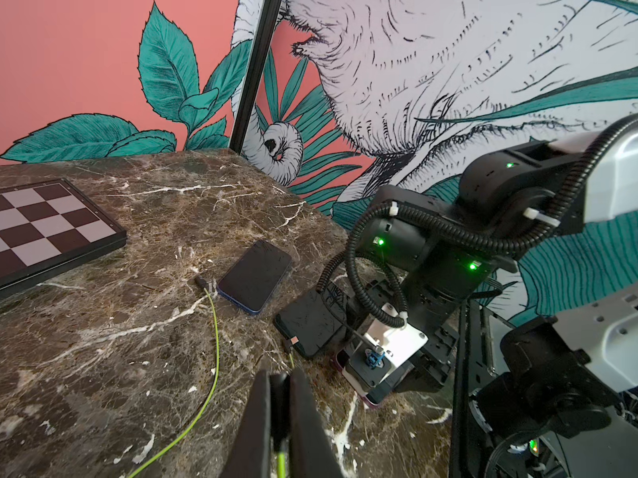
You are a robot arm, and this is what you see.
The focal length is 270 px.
A grasp on the blue-rimmed black smartphone requires a jaw opening of about 7cm.
The camera is separated from the blue-rimmed black smartphone by 40cm.
